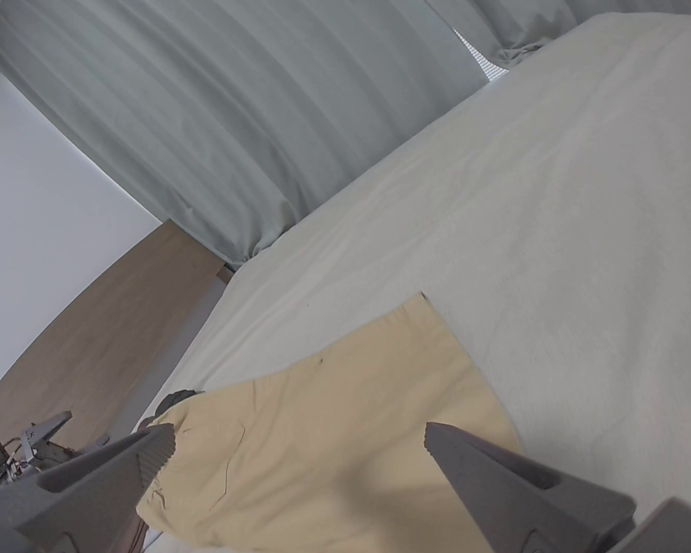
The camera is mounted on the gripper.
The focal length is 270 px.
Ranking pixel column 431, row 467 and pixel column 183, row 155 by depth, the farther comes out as pixel column 183, row 155.
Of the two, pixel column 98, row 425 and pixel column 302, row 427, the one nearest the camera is pixel column 302, row 427.
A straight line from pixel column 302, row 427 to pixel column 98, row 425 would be 89.2 centimeters long.
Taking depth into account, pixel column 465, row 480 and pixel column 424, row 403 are 14.0 centimeters apart.
